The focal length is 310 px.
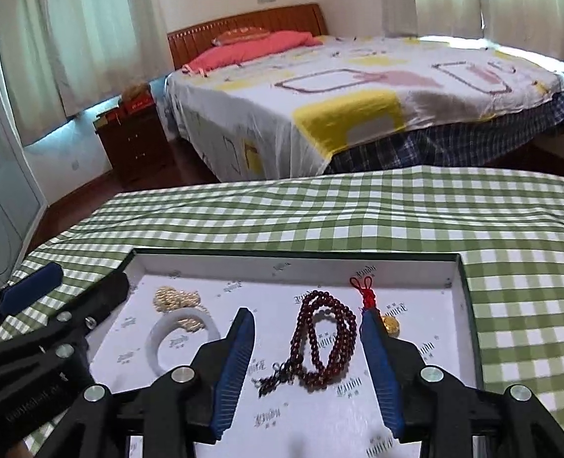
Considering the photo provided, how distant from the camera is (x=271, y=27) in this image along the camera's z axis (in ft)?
7.170

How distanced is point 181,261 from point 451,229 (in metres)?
0.275

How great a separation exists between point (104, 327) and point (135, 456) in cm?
14.5

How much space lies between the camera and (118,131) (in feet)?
5.923

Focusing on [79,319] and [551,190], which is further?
[551,190]

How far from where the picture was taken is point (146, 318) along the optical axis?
27.8cm

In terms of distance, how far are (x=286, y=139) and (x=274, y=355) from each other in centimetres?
37.2

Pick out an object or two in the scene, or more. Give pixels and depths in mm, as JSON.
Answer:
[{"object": "checked desk", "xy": [557, 298], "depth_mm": 182}, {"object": "box tray", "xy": [456, 278], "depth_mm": 213}]

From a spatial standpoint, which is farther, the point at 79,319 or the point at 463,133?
the point at 463,133

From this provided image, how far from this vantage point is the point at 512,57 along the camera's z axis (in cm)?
92.8

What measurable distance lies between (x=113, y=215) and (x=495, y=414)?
2.077ft

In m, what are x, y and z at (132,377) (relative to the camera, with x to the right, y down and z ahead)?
(-0.135, 0.128, 0.224)

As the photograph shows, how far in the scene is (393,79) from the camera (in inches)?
24.16

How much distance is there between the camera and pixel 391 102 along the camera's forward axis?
50.7 cm

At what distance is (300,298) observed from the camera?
25.9cm

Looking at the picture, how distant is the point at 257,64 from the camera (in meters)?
1.458

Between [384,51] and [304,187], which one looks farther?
[384,51]

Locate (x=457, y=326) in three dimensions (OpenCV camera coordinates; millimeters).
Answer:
(131, 73, 195)
